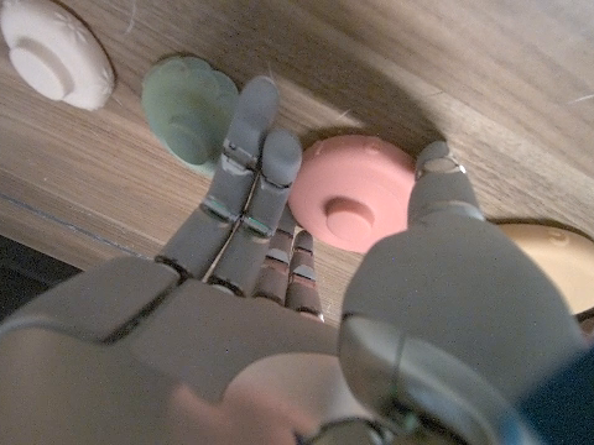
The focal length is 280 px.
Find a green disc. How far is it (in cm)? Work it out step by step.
Position in the image: (187, 114)
Edges: (169, 149), (204, 60)
Size in pixels = sqrt((204 - 169)^2 + (149 - 60)^2) = 96 px
True size: about 4.6 cm
Depth = focal length * true size / size in pixels = 280 * 4.6 / 96 = 13.4 cm
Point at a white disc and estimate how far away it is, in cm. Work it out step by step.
Position in the image: (55, 52)
Edges: (25, 81), (83, 23)
Size in pixels = sqrt((83 - 25)^2 + (81 - 23)^2) = 82 px
True size: about 4.2 cm
Depth = focal length * true size / size in pixels = 280 * 4.2 / 82 = 14.3 cm
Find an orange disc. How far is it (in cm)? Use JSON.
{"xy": [567, 267], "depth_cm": 14.4}
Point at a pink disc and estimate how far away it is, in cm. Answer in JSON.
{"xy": [353, 192], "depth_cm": 13.4}
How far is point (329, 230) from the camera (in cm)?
15.0
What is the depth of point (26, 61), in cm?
13.6
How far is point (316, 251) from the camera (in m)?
0.24
